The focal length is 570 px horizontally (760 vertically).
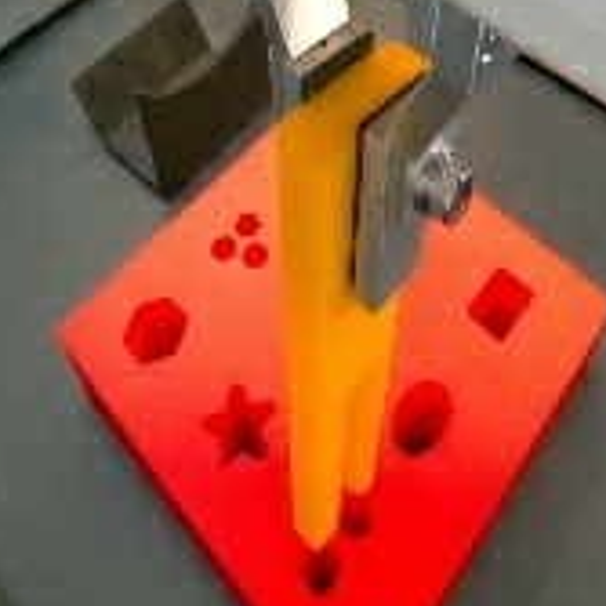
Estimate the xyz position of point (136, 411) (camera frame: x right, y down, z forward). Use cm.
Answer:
(-8.8, 4.4, 30.1)

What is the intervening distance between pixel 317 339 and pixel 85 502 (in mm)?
238

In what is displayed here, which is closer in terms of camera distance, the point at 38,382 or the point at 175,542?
the point at 175,542

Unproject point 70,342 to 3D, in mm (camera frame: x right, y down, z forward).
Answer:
(-132, 17, 325)

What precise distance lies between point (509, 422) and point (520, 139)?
0.765 ft

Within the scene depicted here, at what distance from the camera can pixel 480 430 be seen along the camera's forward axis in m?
0.28

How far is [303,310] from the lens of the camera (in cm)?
14.5

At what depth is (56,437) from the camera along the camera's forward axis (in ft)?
1.16

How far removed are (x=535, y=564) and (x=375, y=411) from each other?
0.533ft

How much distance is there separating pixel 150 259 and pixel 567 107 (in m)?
0.35

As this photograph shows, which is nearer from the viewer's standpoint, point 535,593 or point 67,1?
point 535,593

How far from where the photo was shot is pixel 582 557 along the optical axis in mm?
300

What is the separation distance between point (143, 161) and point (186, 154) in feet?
0.14

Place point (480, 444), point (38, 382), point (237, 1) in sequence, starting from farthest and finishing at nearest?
point (237, 1) → point (38, 382) → point (480, 444)

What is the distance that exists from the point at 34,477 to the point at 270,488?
0.526 feet

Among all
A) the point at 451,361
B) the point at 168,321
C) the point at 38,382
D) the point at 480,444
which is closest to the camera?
the point at 480,444

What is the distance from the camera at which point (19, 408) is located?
365 millimetres

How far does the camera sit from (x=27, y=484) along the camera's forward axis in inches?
13.38

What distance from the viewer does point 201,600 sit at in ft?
0.99

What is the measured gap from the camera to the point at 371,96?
12.3 centimetres

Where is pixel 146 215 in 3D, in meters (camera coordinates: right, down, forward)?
(-0.118, -0.049, 0.440)

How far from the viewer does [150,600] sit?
30.3cm

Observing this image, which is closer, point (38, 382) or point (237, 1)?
point (38, 382)
